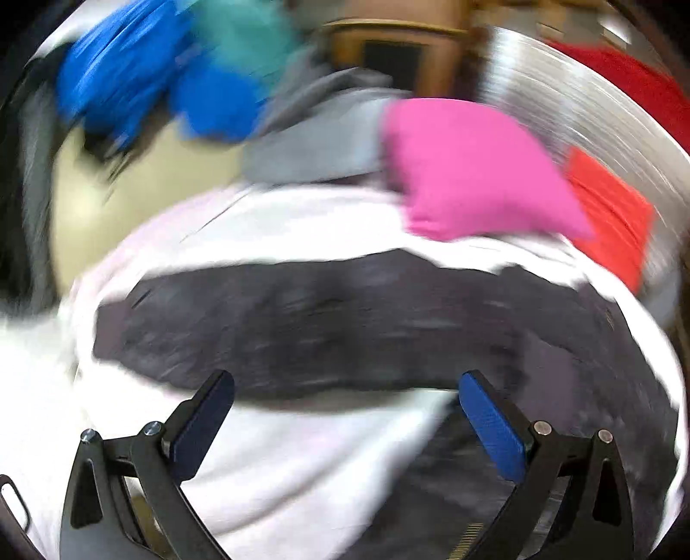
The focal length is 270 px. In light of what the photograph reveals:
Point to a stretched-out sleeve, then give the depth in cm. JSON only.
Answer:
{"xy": [258, 328], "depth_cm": 22.5}

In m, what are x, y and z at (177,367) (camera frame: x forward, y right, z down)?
(0.195, -0.148, 0.063)

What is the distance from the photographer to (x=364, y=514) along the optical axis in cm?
14.0

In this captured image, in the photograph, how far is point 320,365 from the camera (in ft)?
0.656

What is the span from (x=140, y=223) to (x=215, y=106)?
23.9 cm

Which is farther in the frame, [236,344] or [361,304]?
[361,304]

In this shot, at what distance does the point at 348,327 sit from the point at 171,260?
0.852ft

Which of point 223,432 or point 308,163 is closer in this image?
point 223,432

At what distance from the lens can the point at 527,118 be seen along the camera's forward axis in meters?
0.613

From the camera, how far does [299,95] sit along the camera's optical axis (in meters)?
0.416

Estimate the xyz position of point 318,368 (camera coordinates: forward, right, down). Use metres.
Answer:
(0.198, -0.020, 0.056)

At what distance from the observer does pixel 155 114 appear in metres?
0.270

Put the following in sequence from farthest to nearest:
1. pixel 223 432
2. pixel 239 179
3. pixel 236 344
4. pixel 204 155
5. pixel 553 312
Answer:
pixel 239 179, pixel 204 155, pixel 553 312, pixel 236 344, pixel 223 432

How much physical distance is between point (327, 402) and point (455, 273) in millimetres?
212

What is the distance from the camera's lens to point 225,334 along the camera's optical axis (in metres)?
0.218

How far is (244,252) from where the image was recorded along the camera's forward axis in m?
0.321

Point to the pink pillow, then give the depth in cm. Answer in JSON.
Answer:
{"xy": [465, 172], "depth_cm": 35.5}

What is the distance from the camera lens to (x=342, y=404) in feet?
0.650

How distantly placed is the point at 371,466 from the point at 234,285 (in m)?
0.208

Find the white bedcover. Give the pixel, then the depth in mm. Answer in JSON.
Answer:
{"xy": [302, 465], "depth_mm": 163}
